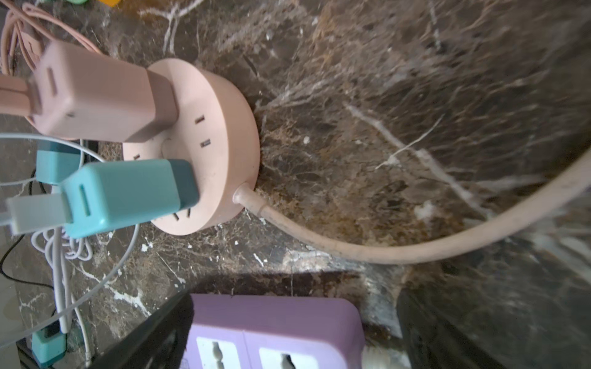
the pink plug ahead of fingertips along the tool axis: 0.030 m
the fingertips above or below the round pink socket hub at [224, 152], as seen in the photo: below
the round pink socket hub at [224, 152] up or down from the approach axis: up
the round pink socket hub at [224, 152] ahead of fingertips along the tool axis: 0.042 m
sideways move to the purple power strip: left 0.010 m
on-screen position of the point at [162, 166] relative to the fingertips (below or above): above
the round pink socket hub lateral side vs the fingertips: left
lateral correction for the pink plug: left
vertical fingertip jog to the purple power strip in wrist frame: down 0.026 m
